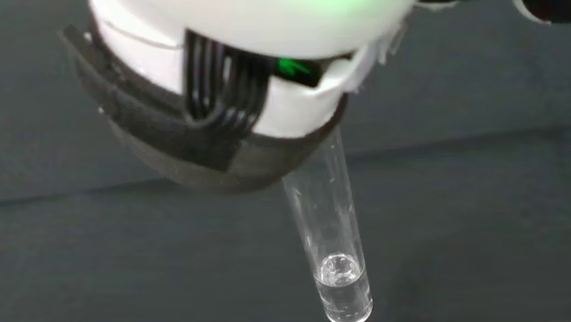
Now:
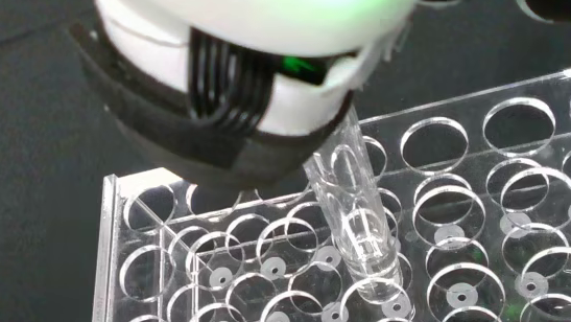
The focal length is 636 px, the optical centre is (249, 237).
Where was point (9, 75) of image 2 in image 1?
[18, 234]
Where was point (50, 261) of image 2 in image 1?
out of view
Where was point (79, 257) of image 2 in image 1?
out of view
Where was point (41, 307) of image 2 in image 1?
out of view
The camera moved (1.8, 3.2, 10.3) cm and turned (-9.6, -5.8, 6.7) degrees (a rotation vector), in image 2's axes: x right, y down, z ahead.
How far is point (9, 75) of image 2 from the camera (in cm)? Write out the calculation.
Match in image 1: (18, 234)
Lens distortion: small
Without the rotation = (18, 234) rotated by (9.6, 5.8, -6.7) degrees = (81, 151)
Shift in y = 151 − 75 = 76 px
Pixels from centre = 151 − 237 = -86 px
Depth = (focal length × move down − pixels from centre × move ahead) ÷ shift = (636 × 3.2 − (-86) × 10.3) ÷ 76 = (2035.2 − (-885.8)) ÷ 76 = 2921 ÷ 76 = 38.4 cm
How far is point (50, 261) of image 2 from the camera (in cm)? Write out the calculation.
Match in image 1: out of view, so can't triangulate
Depth by eye ≈ 32.1 cm
